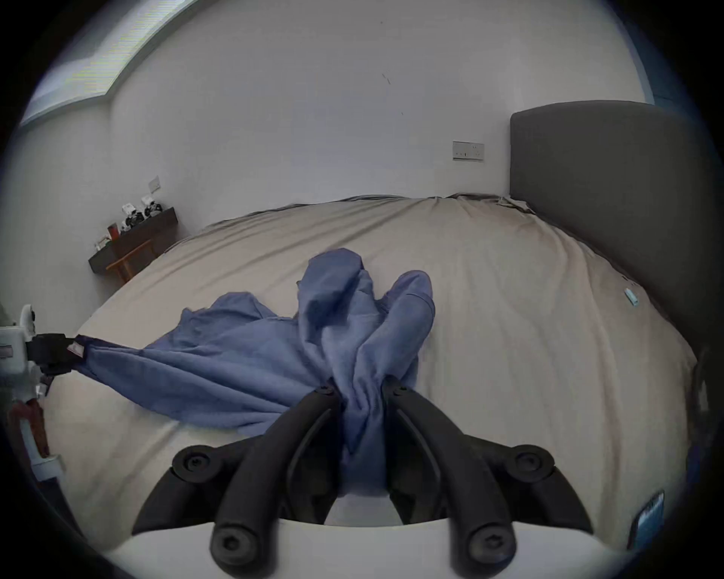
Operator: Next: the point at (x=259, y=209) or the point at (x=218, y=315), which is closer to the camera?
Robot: the point at (x=218, y=315)
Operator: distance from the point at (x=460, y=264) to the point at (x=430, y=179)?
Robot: 80.8 centimeters
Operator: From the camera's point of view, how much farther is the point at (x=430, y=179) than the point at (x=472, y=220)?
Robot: 34.7 centimeters
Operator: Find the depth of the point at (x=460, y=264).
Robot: 39.5 centimeters
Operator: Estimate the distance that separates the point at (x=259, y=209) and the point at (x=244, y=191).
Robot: 16.1 centimeters
